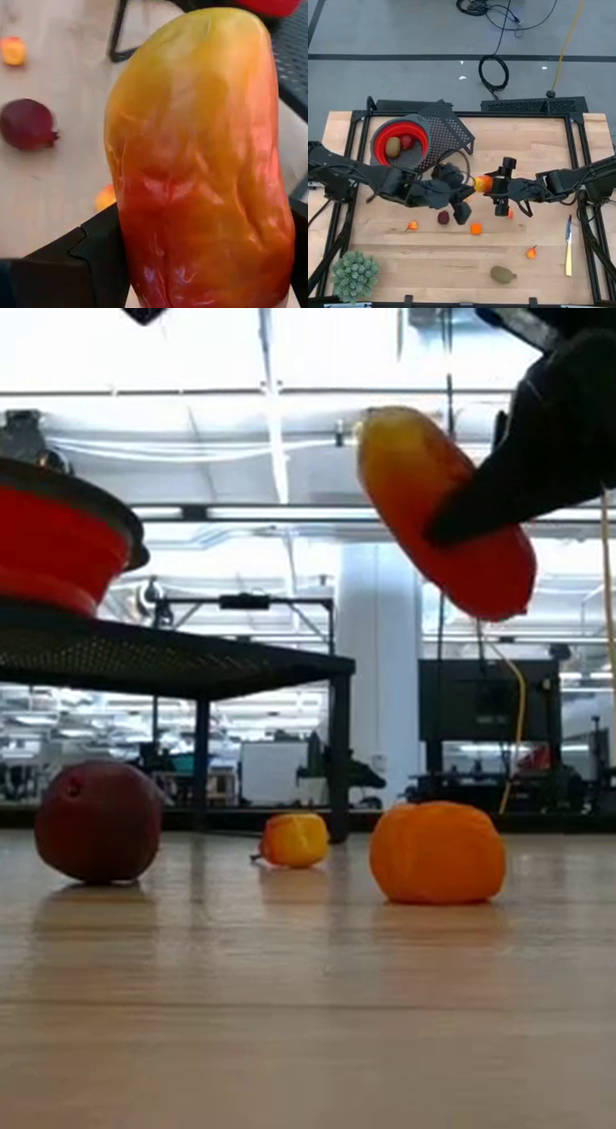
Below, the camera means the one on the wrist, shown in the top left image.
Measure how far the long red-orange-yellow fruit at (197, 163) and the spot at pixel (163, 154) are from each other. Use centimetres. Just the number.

0.9

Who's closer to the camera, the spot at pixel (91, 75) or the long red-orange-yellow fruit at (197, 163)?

long red-orange-yellow fruit at (197, 163)

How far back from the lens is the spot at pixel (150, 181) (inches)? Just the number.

2.8

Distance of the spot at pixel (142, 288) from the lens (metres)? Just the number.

0.078

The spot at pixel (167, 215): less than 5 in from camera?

yep

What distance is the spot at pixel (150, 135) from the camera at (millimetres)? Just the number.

70

